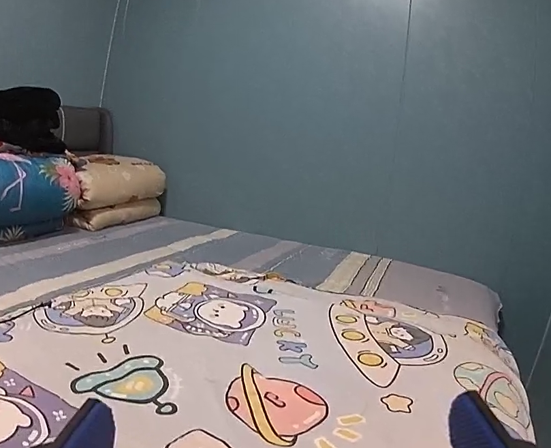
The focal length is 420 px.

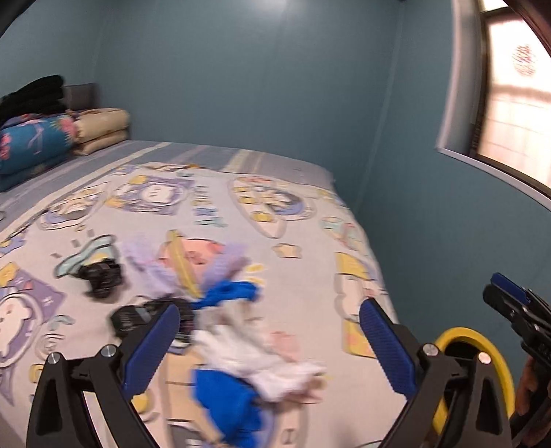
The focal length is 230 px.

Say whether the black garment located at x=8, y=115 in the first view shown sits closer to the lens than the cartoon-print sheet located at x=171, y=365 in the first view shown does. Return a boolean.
false
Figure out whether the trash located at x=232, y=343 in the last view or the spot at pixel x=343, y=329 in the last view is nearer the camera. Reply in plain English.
The trash located at x=232, y=343 in the last view, I think.
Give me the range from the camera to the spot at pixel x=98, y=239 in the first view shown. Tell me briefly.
160 cm from the camera.
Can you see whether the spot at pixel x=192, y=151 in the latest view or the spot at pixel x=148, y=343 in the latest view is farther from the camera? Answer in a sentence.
It's the spot at pixel x=192, y=151 in the latest view.
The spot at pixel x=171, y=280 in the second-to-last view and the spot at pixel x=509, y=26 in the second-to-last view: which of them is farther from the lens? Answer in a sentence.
I think the spot at pixel x=509, y=26 in the second-to-last view.
